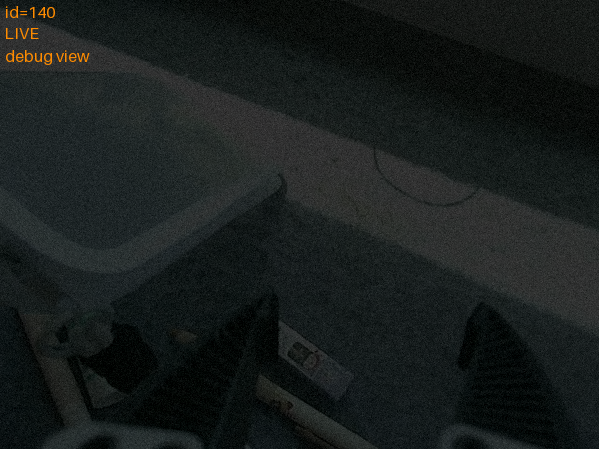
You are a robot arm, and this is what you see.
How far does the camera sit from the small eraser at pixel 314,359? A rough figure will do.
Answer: Approximately 226 mm
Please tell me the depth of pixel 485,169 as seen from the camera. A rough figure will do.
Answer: Approximately 338 mm
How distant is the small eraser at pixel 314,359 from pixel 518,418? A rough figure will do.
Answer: Approximately 156 mm
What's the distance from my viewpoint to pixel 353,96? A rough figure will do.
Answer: Approximately 364 mm
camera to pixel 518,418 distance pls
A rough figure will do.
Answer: Approximately 79 mm
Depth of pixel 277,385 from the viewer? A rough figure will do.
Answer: Approximately 224 mm
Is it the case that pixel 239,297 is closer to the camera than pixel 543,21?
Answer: Yes
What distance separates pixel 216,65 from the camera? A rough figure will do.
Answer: Approximately 363 mm
